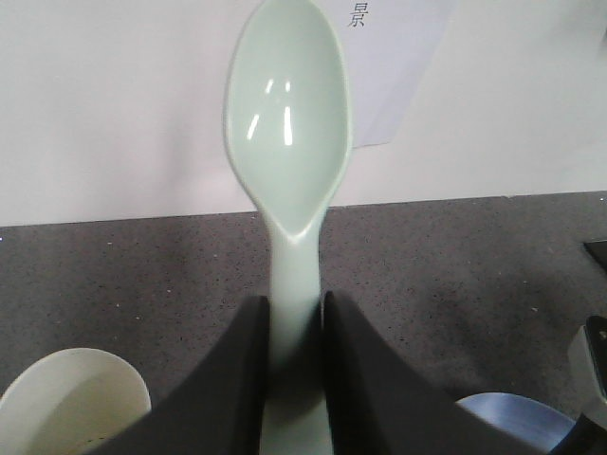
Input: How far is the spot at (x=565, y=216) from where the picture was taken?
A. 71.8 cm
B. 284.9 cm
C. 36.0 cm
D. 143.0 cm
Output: A
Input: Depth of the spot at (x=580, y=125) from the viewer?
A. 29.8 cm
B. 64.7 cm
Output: B
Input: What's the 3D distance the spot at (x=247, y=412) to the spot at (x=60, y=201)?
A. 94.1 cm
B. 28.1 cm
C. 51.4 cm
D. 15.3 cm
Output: C
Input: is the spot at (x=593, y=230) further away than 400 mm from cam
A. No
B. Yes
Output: B
